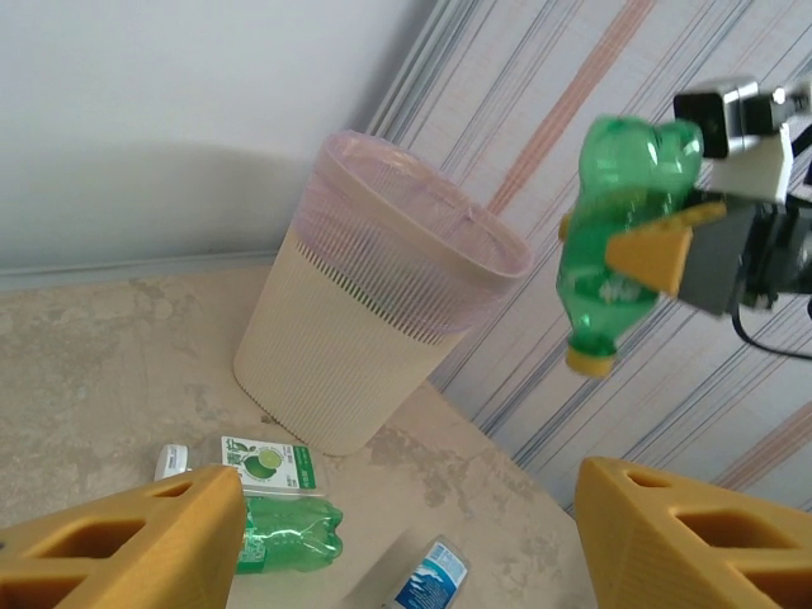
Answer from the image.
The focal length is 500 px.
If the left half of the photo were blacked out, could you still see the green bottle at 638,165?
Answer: yes
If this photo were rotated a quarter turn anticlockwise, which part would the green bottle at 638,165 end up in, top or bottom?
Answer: top
